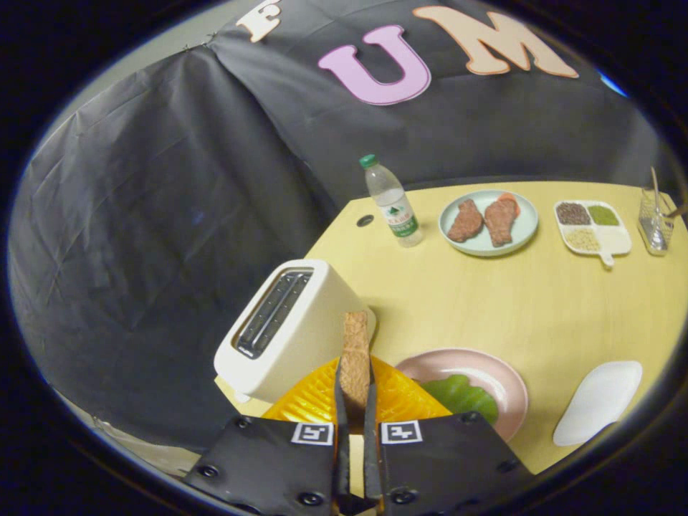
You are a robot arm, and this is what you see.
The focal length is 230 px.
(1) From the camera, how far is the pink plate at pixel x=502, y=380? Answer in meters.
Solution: 0.190
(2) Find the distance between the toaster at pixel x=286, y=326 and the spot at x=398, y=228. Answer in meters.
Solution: 0.322
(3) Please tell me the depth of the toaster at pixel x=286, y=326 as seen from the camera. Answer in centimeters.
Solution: 22.4
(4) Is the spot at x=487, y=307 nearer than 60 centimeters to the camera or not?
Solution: yes
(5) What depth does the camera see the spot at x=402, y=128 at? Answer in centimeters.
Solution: 54.7
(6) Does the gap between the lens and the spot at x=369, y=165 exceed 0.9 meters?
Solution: no
